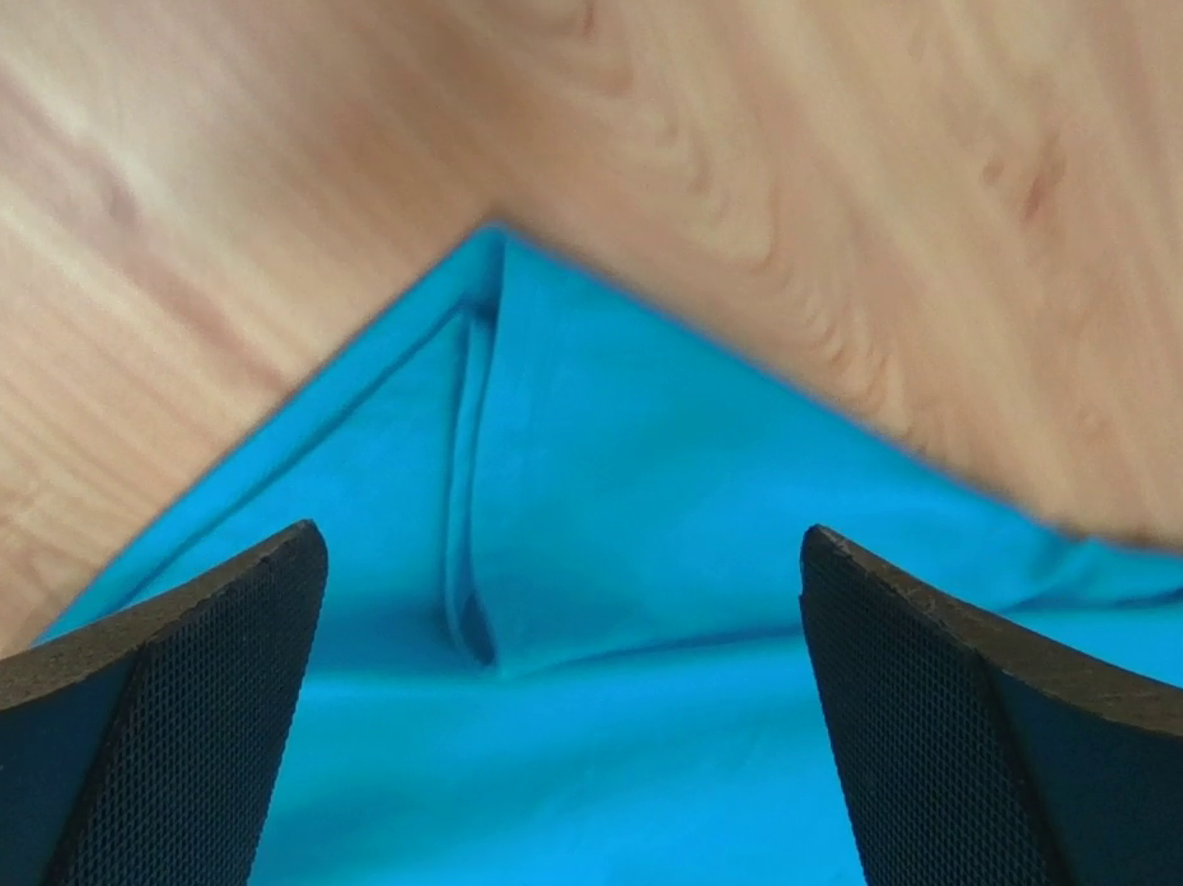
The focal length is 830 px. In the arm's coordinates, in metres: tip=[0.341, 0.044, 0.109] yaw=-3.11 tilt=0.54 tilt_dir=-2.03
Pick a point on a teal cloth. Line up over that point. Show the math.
Teal cloth: pixel (561, 477)
Where the gripper would land: (469, 373)
Offset right in the image ≈ 0.028 m
Offset up in the image ≈ -0.038 m
Image right, in the arm's axes = (cos(yaw), sin(yaw)) = (cos(-3.11), sin(-3.11)) = (-1.000, -0.032)
Image up, in the arm's axes = (-sin(yaw), cos(yaw)) = (0.032, -1.000)
Move = offset right · image right + offset up · image up = 0.028 · (-1.000, -0.032) + (-0.038) · (0.032, -1.000) = (-0.029, 0.037) m
Target = tip + move = (0.341, 0.044) + (-0.029, 0.037) = (0.312, 0.081) m
Length of the move = √((-0.029)² + 0.037²) = 0.047 m
Lined up to begin with (within 0.02 m)? 0.047 ≥ 0.02, so no
